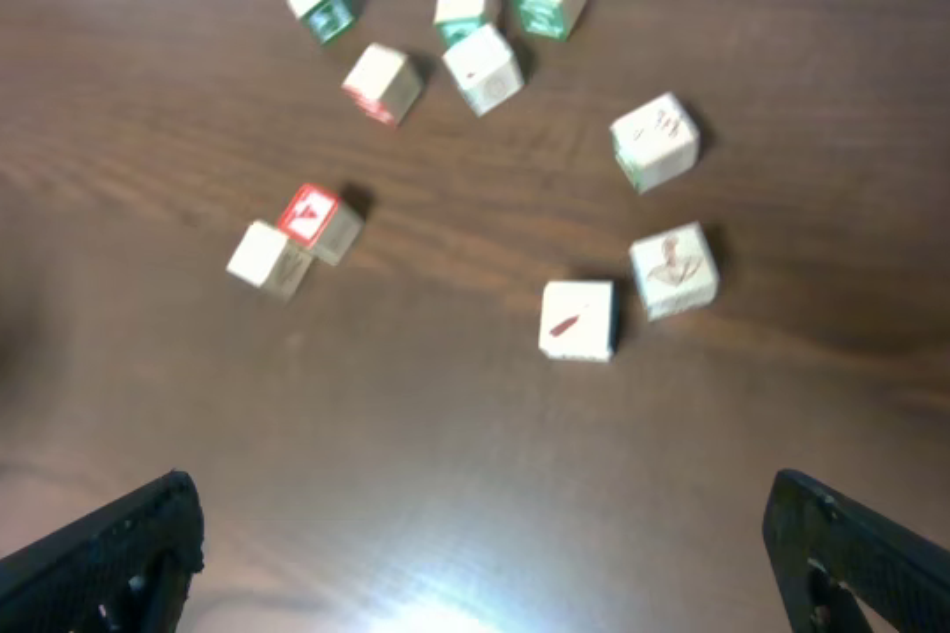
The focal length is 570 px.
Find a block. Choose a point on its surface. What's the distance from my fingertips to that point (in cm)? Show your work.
Where the fingertips would meet: at (472, 523), depth ≈ 9.5 cm
Block: at (657, 139), depth ≈ 26.9 cm
Forward = object depth − fingertip depth = 26.9 − 9.5 = 17.4 cm
Right of the fingertips ≈ 8.7 cm
Down from the fingertips ≈ -11.7 cm
Distance = √(forward² + right² + down²) = √(17.4² + 8.7² + (-11.7)²) = 22.7 cm
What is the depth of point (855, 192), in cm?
26.3
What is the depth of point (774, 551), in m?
0.094
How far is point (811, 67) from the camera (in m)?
0.284
